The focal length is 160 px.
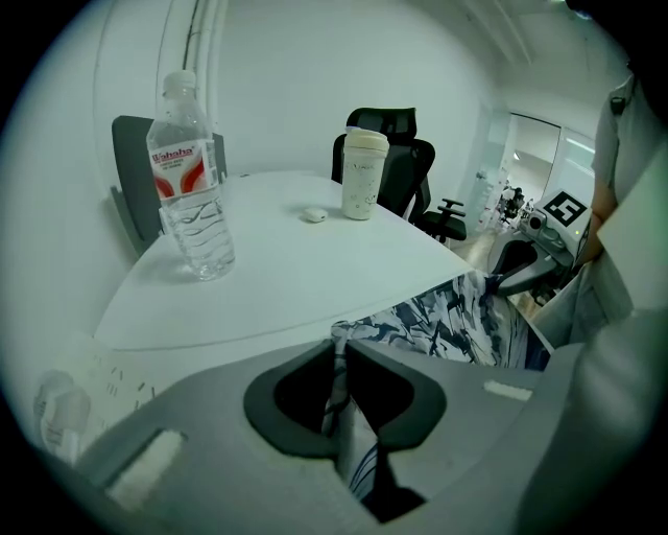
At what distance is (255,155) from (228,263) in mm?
1025

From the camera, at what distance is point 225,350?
105 millimetres

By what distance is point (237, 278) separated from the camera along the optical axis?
0.17 m

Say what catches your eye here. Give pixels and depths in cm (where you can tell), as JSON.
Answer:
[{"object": "pale lidded cup", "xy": [363, 172], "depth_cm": 28.7}, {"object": "clear water bottle", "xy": [190, 177]}, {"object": "black office chair", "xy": [402, 137], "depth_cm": 55.4}]

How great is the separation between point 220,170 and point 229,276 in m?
0.84

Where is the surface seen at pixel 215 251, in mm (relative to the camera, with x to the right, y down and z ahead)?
(-143, -16, 160)

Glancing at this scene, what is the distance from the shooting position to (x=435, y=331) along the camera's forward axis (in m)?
0.14

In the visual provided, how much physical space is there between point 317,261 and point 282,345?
12.0cm

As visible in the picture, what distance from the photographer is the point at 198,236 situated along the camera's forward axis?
13.9 cm

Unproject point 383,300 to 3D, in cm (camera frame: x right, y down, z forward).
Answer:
(5.2, 3.9, 16.6)

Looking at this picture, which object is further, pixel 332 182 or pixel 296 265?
pixel 332 182

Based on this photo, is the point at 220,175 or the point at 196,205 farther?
the point at 220,175

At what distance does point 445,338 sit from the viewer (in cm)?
13.2

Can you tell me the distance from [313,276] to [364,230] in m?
0.17

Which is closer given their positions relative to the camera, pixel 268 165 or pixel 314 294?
pixel 314 294

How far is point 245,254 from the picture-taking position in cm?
21.1

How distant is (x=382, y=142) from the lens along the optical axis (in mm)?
252

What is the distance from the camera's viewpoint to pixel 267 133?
0.77m
